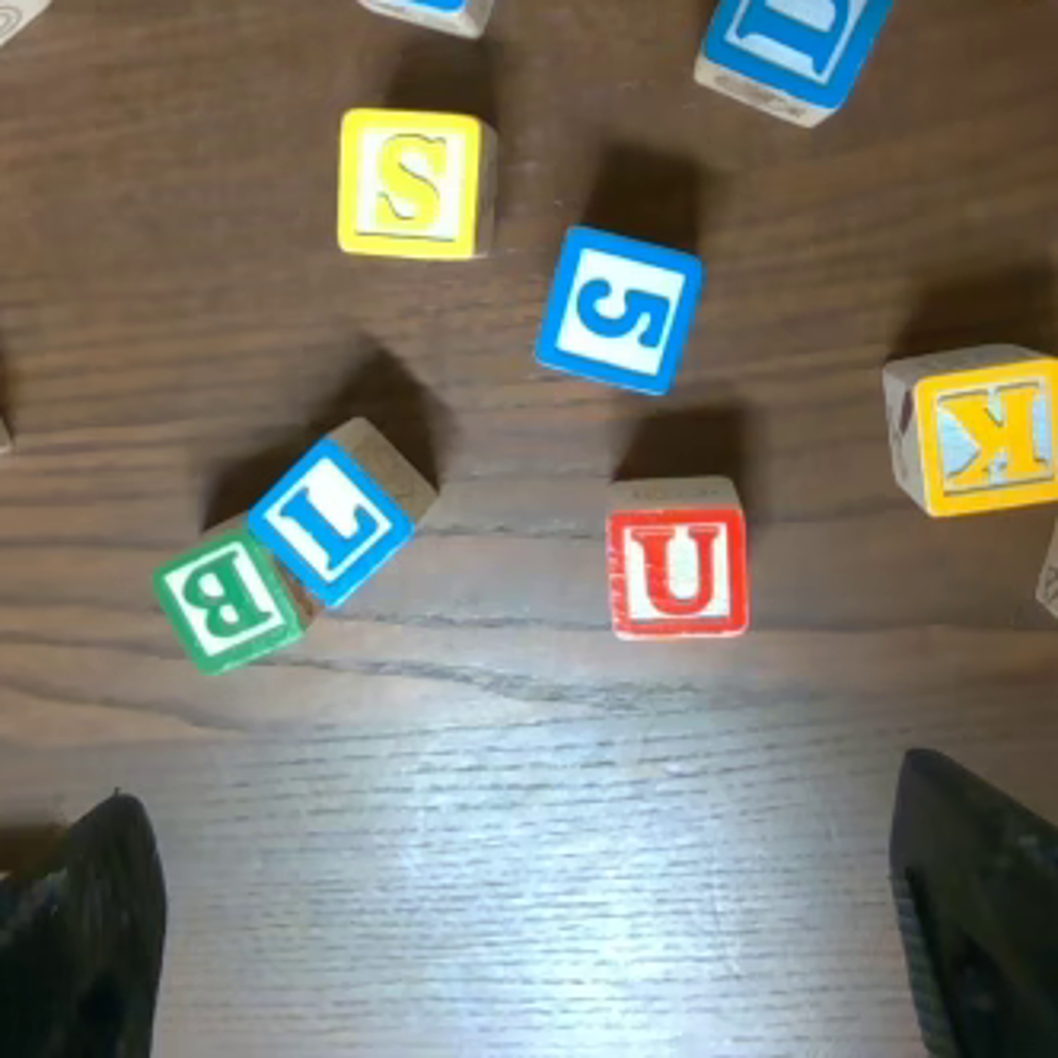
Query: Sliding the green-edged cube at x=237, y=610 toward the yellow-faced cube at x=415, y=154? Push it left or right, as the camera sees it?
Result: right
Query: Suppose the picture is drawn on a screen starting at its top row. Which shows up first, the yellow-faced cube at x=415, y=154 or the green-edged cube at x=237, y=610?
Result: the yellow-faced cube
Query: With y measured upward from the image's bottom edge, which of the yellow-faced cube at x=415, y=154 or the green-edged cube at x=237, y=610 comes first when sorting by y descending?
Result: the yellow-faced cube
Query: Suppose a bug flipped the camera feed horizontally. Would the green-edged cube at x=237, y=610 then show up to the left or right of the yellow-faced cube at x=415, y=154?
Result: right
